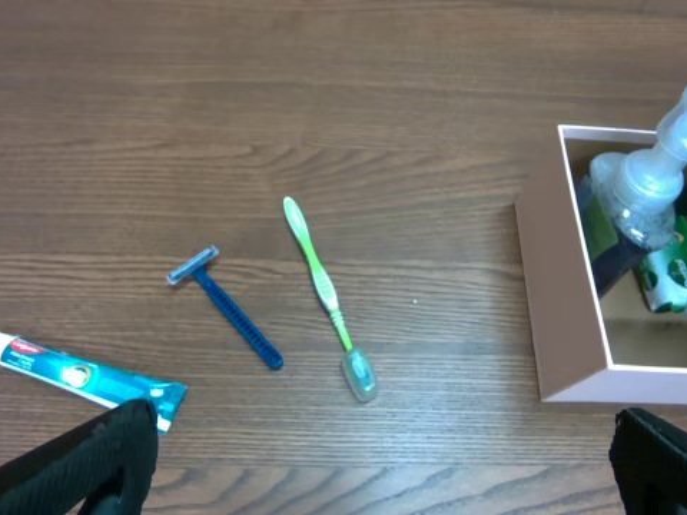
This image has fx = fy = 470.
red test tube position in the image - not in frame
